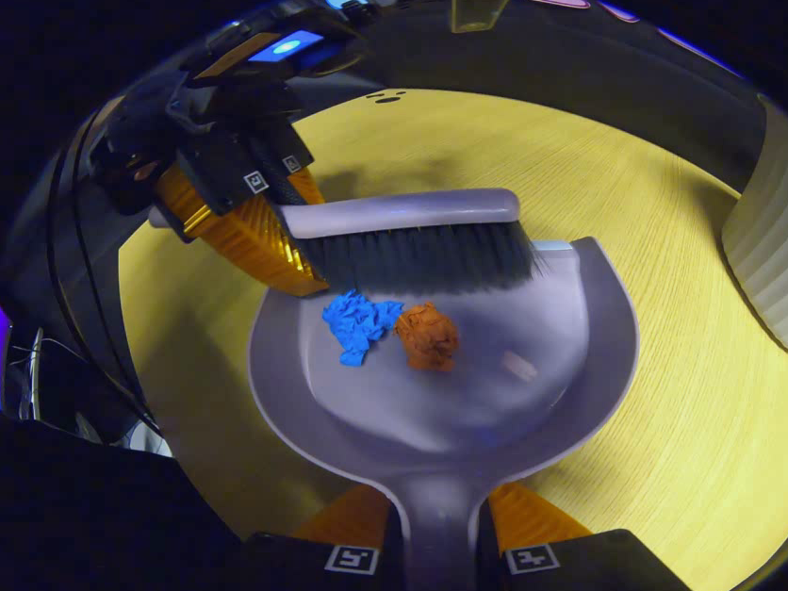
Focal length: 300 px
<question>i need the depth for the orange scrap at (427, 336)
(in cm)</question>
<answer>Around 16.5 centimeters</answer>
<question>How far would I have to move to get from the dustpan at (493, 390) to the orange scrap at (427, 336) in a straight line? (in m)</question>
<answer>Around 0.049 meters</answer>
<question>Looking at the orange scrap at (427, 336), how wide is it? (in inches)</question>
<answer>Around 1.2 inches</answer>
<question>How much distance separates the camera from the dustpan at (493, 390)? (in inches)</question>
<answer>Around 6.2 inches</answer>
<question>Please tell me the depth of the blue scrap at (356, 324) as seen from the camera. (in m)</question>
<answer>Around 0.171 meters</answer>
